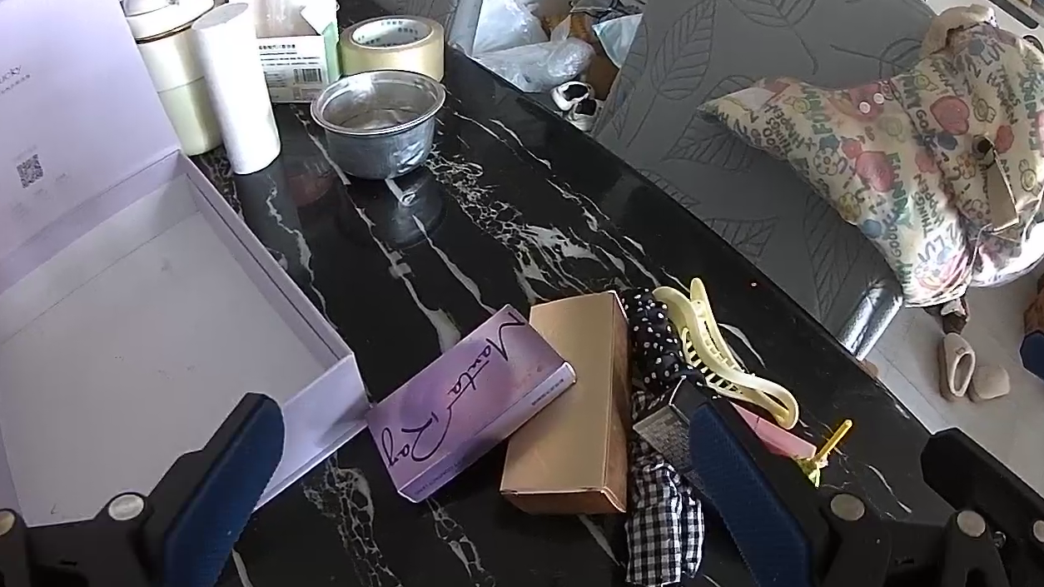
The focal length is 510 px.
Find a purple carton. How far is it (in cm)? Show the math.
Pixel: (467, 400)
Edges: (385, 463), (545, 341)
Apparent span = sqrt((545 - 385)^2 + (463 - 341)^2) = 201 px
Actual span: about 8.7 cm
Distance from the camera = focal length * actual span / apparent span = 510 * 8.7 / 201 = 22.1 cm
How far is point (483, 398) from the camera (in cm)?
20.8
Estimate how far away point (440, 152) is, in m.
0.398
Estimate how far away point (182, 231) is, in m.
0.324
